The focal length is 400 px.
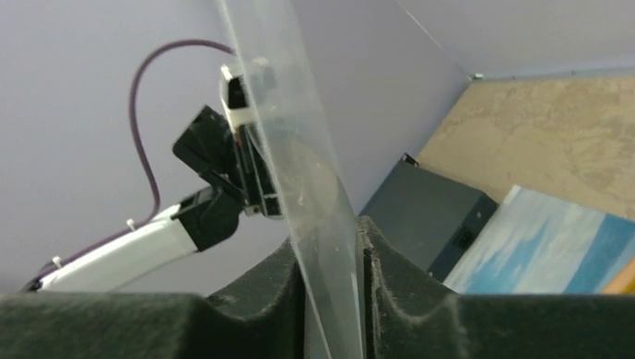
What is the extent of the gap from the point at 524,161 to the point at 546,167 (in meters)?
0.043

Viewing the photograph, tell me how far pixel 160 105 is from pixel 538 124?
667 mm

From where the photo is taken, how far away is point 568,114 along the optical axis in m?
0.573

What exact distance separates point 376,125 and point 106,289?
0.609 metres

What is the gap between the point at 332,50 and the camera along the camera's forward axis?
2.730ft

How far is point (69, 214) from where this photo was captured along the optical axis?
0.767 m

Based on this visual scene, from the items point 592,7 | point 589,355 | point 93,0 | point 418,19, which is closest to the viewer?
point 589,355

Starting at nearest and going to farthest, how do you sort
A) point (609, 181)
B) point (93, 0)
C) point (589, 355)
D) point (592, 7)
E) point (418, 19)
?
point (589, 355) → point (609, 181) → point (592, 7) → point (93, 0) → point (418, 19)

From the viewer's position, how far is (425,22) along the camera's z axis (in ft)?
2.771

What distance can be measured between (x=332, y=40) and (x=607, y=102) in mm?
511

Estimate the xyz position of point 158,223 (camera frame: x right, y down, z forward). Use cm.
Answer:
(-18.6, 5.2, 48.0)

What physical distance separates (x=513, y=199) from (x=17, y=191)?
2.746ft

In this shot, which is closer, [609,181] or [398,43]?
[609,181]

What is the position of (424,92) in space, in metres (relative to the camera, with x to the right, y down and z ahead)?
(0.244, -0.198, 0.899)

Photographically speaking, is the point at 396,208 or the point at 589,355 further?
the point at 396,208

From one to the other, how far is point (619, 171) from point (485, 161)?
0.748 feet

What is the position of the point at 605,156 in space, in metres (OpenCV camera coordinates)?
(0.363, -0.030, 0.479)

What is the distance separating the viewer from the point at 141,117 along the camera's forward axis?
0.768m

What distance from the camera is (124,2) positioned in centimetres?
73.0

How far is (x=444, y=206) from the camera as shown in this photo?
613 mm

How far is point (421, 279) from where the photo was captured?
0.085 m

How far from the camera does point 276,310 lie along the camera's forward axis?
76 millimetres

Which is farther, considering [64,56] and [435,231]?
[64,56]
